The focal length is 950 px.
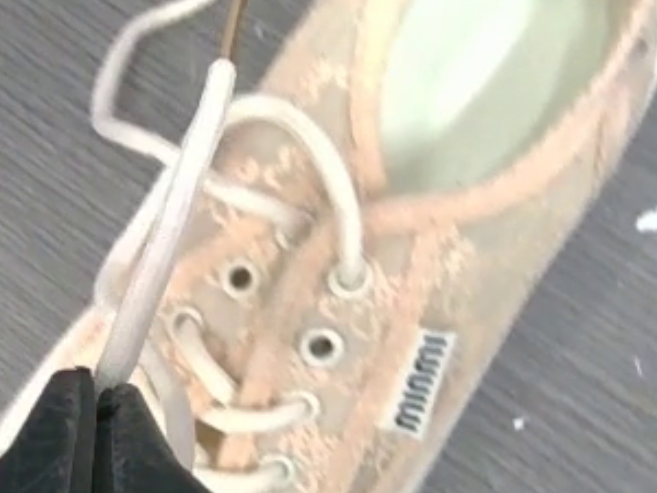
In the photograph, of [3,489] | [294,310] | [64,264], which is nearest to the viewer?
[3,489]

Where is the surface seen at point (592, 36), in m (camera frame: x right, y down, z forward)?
(0.048, -0.040, 0.198)

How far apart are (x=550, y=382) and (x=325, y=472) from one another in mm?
84

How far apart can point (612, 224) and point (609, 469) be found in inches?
2.51

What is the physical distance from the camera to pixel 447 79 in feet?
0.669

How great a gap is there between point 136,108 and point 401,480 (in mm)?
126

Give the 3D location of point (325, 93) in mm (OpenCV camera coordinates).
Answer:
(-2, -32, 203)

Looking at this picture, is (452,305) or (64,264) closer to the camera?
(452,305)

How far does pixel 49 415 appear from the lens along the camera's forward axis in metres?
0.120

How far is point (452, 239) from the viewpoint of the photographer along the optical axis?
19.5 centimetres

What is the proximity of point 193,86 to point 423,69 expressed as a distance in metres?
0.086

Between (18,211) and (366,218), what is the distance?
0.116m

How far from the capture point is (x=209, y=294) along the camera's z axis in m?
0.206

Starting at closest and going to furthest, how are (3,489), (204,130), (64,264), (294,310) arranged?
1. (3,489)
2. (204,130)
3. (294,310)
4. (64,264)

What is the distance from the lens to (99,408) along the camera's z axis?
0.127m

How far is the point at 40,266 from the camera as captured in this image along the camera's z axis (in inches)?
10.26

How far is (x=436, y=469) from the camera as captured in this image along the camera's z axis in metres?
0.261

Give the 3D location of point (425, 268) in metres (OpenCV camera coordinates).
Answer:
(0.018, 0.004, 0.195)

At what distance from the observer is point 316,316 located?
19.8 centimetres

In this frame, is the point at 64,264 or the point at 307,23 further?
the point at 64,264

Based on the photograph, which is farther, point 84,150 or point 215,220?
point 84,150

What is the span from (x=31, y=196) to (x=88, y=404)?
149mm

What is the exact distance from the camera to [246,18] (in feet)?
0.887
